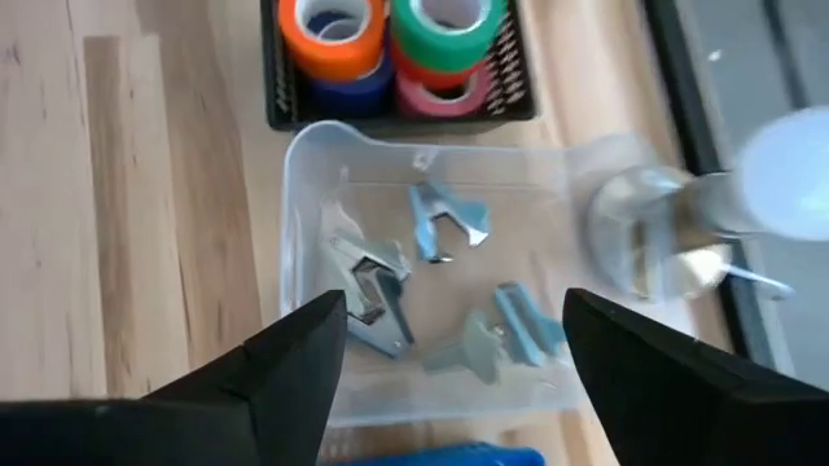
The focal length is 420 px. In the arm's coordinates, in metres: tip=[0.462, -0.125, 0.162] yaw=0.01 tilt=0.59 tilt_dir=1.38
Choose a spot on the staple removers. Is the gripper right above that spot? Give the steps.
Staple removers: at (369, 300)
Going straight down, the gripper lands at: (407, 316)
Offset right in the picture: about -0.024 m
Offset up in the picture: about 0.008 m
Picture right, in the arm's axes = (cos(yaw), sin(yaw)) = (cos(0.01), sin(0.01)) = (1.000, 0.010)
Picture up, in the arm's axes = (-sin(yaw), cos(yaw)) = (-0.010, 1.000)
Move = offset right * picture right + offset up * picture up = -0.024 * (1.000, 0.010) + 0.008 * (-0.010, 1.000) = (-0.024, 0.008) m
Goal = tip + move = (0.462, -0.125) + (-0.024, 0.008) = (0.438, -0.117) m
Distance to move = sqrt((-0.024)^2 + 0.008^2) = 0.025 m
Lined up (within 0.02 m)? 0.025 >= 0.02, so no
